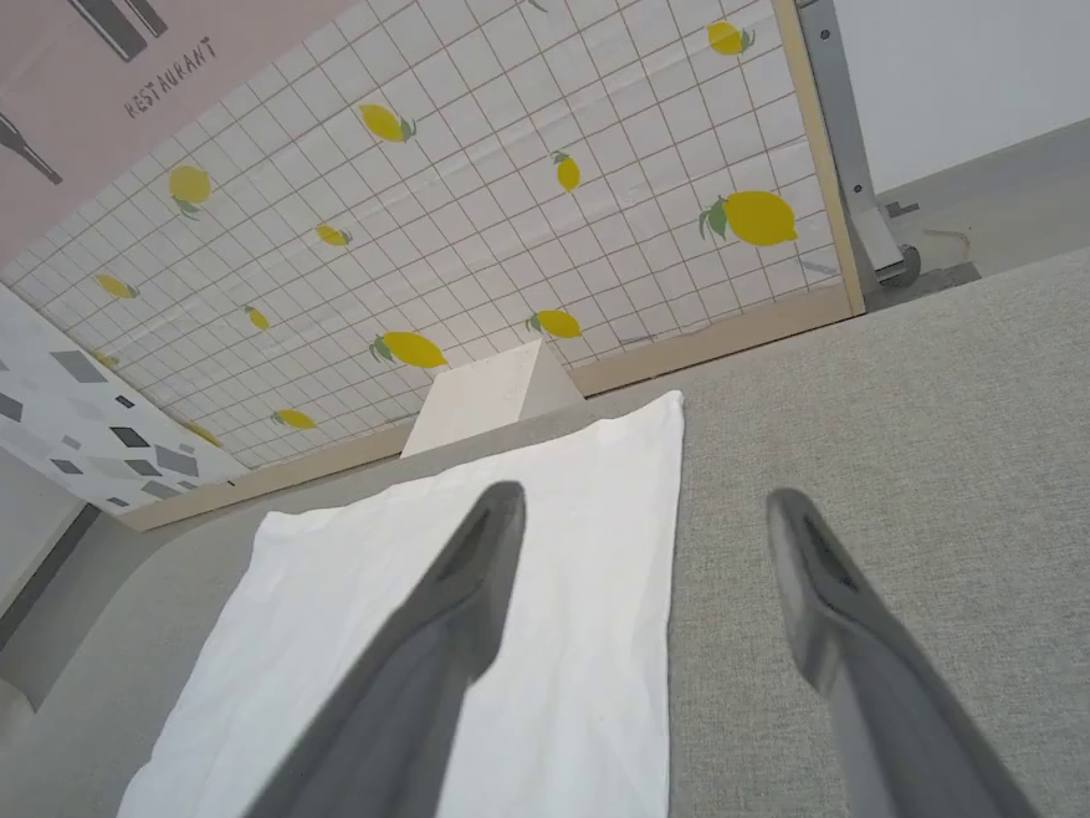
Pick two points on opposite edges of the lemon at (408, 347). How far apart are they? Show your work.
Real size ≈ 11.7 cm
Opposite edges: (375, 341), (443, 355)
Size in pixels = √((443 − 375)² + (355 − 341)²) = 69 px
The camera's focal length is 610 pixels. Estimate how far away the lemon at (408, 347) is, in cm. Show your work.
Distance from the camera = focal length × real size / size in pixels = 610 × 11.7 / 69 = 103.4 cm
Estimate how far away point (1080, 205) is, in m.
0.825
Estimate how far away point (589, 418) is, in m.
0.409
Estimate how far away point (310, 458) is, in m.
1.283
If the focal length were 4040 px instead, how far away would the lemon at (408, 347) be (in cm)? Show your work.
Distance from the camera = focal length × real size / size in pixels = 4040 × 11.7 / 69 = 685.0 cm
